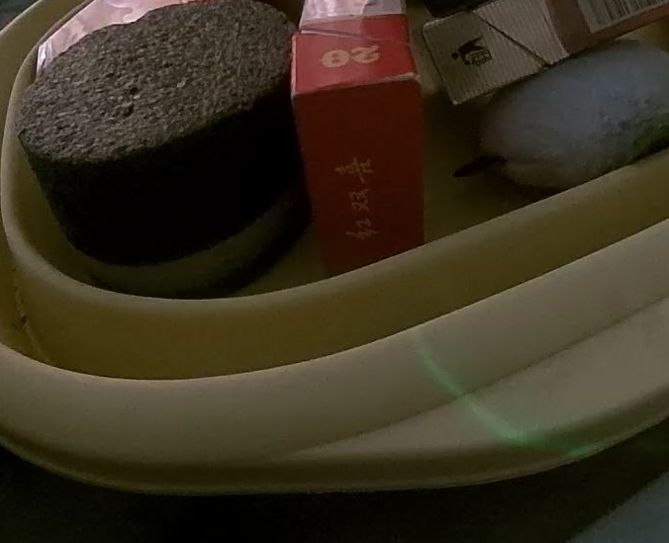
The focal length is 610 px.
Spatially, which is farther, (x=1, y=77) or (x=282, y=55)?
(x=1, y=77)

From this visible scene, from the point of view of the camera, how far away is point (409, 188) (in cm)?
12.4

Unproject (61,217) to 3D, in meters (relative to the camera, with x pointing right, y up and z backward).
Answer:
(-0.063, 0.013, -0.130)

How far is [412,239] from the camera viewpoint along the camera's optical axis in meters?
0.13

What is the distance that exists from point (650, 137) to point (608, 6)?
31mm

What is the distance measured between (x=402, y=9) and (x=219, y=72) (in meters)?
0.04

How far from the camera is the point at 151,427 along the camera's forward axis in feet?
0.26

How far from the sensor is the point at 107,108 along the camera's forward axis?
124 millimetres

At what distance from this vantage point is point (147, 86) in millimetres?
127

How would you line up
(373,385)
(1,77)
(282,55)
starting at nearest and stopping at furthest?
(373,385), (282,55), (1,77)

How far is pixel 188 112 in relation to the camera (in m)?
0.12

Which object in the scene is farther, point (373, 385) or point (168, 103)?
point (168, 103)

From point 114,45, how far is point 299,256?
2.85 inches

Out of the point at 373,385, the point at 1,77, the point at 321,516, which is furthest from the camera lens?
the point at 1,77

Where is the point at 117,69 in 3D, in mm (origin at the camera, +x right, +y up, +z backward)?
(-53, 47, -133)

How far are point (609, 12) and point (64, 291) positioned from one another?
0.12 metres

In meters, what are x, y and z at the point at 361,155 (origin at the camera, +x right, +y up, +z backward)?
(0.005, 0.022, -0.119)

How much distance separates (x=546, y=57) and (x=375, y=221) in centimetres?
5.1

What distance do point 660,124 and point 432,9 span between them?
59 mm

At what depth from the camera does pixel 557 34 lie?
0.12m

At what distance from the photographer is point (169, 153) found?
116 mm

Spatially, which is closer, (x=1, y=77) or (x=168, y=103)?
(x=168, y=103)

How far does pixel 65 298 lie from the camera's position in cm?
11.0
